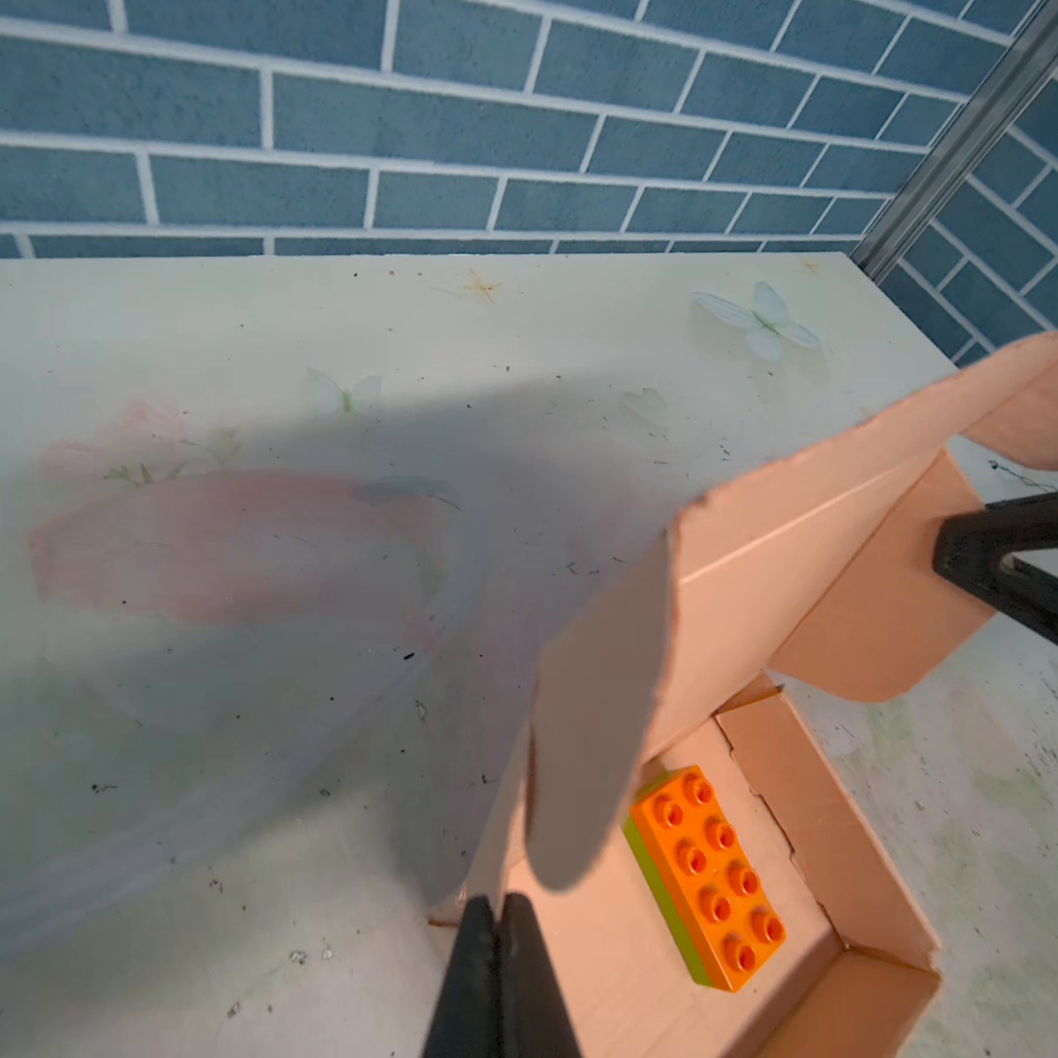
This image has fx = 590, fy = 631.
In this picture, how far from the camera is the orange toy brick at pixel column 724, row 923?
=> 21.1cm
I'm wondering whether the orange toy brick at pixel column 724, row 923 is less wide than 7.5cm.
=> Yes
